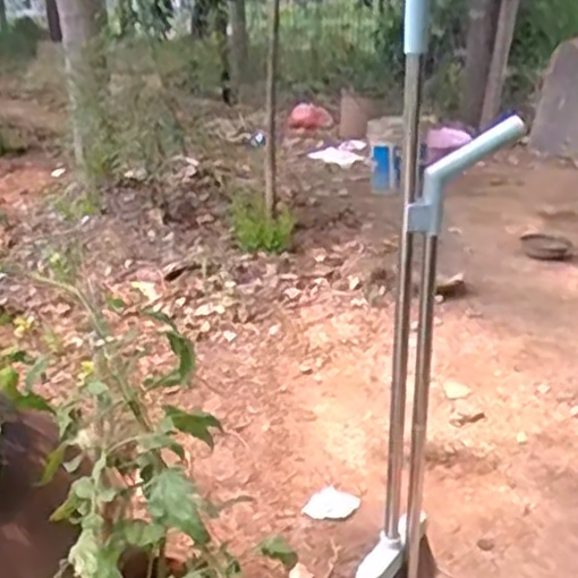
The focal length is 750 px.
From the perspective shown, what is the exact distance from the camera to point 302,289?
2514 mm

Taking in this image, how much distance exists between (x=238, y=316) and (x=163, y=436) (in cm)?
147.4

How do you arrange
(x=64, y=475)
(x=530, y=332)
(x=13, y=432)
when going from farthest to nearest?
(x=530, y=332) > (x=13, y=432) > (x=64, y=475)

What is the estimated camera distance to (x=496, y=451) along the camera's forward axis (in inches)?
65.89

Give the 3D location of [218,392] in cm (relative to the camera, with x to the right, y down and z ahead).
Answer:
(-18.4, 27.0, 191.0)

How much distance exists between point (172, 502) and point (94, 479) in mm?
103

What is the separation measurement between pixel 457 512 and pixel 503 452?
262 millimetres

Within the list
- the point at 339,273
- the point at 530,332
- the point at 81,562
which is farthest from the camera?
the point at 339,273

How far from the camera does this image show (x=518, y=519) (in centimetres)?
144.7

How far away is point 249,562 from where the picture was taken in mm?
1327

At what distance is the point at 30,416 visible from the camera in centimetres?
111.7

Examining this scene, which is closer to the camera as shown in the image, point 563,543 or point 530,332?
point 563,543

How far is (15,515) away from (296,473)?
754mm

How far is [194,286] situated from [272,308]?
0.924 ft

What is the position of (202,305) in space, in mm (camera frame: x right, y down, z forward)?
(-282, 55, 2400)

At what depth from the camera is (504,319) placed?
2427 millimetres

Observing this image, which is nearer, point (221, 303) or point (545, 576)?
point (545, 576)

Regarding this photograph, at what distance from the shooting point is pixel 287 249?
285.7cm

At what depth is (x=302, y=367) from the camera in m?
2.060

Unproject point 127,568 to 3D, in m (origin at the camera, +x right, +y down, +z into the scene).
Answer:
(-0.246, 0.426, 1.099)

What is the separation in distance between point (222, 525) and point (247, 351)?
0.754 meters

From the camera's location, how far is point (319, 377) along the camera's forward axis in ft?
6.622
